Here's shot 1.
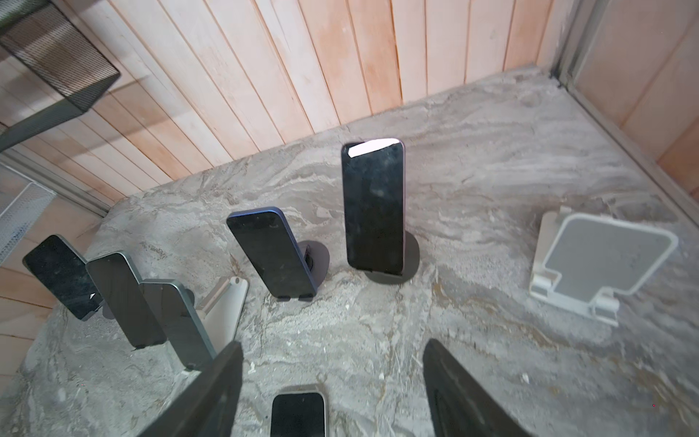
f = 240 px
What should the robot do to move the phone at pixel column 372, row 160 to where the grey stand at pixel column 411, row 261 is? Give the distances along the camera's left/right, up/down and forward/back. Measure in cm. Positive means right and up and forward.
(+6.7, -11.6, +7.6)
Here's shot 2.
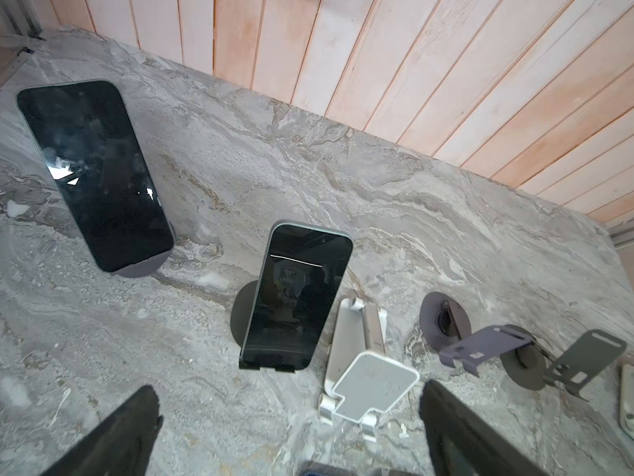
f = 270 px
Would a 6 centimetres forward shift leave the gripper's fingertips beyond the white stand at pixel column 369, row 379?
no
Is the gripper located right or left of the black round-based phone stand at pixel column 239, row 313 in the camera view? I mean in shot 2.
right
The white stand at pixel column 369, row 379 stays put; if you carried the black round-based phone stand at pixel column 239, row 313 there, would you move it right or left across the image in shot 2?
right
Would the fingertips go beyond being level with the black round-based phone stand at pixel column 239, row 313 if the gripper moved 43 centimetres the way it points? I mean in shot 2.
yes
